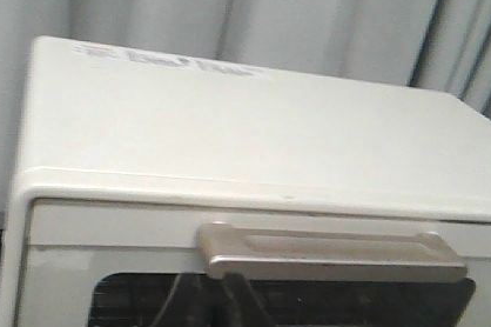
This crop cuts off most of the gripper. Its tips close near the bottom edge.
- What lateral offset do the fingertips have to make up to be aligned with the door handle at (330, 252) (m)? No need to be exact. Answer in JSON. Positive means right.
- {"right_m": 0.06}
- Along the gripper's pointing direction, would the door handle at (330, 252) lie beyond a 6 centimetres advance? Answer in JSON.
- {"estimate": true}
